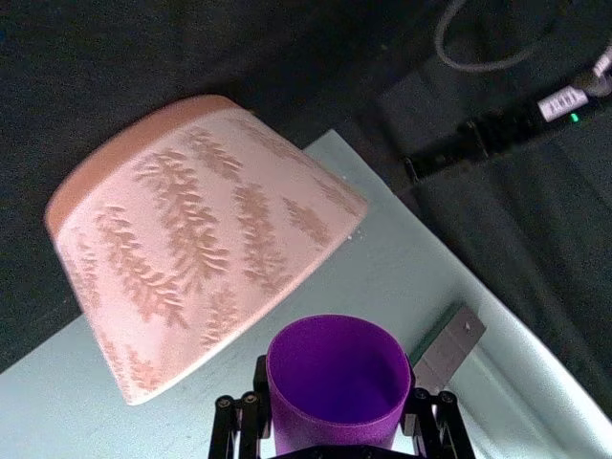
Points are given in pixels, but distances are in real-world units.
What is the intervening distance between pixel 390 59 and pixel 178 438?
2.287ft

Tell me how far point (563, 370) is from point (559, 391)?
0.177 ft

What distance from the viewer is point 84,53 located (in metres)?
0.093

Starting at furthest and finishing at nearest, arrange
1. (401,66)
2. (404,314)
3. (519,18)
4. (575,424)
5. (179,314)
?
1. (575,424)
2. (404,314)
3. (519,18)
4. (401,66)
5. (179,314)

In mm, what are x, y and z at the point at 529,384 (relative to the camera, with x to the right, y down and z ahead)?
(558, 386, 929)

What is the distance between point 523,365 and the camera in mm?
931

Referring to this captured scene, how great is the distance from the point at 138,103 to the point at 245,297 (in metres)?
0.074

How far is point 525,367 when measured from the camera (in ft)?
3.055

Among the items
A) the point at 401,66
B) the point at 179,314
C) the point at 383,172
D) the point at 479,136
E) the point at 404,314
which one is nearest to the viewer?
the point at 179,314

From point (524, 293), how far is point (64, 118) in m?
0.979

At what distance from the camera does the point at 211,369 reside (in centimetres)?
71.2

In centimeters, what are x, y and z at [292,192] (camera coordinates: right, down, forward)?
(-0.5, -1.3, 13.2)

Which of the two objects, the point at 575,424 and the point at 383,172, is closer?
the point at 383,172

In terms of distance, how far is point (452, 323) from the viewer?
86.5cm

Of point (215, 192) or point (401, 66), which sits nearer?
point (215, 192)

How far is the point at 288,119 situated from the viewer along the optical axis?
29.7 cm

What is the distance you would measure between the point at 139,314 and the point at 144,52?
3.10 inches

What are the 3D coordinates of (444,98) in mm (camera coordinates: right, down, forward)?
(286, -270, 771)

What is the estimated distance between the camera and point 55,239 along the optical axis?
0.139 metres

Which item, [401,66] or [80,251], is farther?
[401,66]

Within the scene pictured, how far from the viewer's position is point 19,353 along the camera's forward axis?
339 mm

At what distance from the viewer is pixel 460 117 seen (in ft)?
2.523

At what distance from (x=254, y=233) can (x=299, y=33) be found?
0.103 metres
